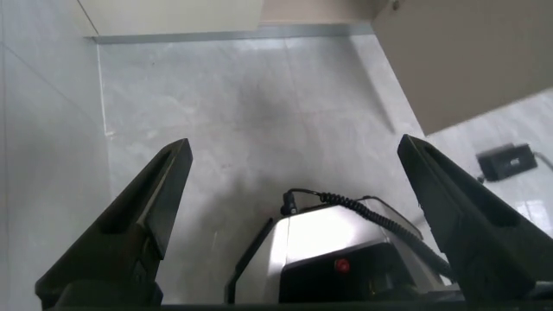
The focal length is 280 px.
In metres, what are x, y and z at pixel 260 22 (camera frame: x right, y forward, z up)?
(-0.038, 0.751, 0.374)

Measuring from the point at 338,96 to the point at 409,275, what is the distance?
58.1cm

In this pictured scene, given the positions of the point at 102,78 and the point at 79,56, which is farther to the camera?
the point at 102,78

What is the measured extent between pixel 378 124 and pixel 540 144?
2.321ft

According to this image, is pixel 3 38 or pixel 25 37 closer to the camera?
pixel 3 38

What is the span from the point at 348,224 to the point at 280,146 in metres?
0.345

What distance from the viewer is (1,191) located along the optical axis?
34.5cm

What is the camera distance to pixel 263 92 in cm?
86.7

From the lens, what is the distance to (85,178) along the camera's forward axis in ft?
1.891

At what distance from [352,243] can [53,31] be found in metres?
0.707

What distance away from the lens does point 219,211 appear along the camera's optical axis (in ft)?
2.499

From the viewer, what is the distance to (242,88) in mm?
851

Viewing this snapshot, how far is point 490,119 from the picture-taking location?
1.056 meters

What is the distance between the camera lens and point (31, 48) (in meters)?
0.451

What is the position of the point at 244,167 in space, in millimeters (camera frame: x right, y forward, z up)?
(-84, 803, -18)

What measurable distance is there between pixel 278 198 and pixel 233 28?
0.481 meters

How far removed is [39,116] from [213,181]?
0.411m

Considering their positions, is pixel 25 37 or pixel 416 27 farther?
pixel 416 27

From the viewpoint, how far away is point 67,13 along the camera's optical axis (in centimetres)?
57.7

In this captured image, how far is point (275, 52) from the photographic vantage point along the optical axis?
90.0 centimetres

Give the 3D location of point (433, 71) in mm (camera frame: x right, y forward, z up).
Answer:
(420, 732, 237)

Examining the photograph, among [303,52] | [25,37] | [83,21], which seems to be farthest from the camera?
[303,52]

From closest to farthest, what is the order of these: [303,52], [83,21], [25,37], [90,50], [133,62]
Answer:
[25,37]
[83,21]
[90,50]
[133,62]
[303,52]
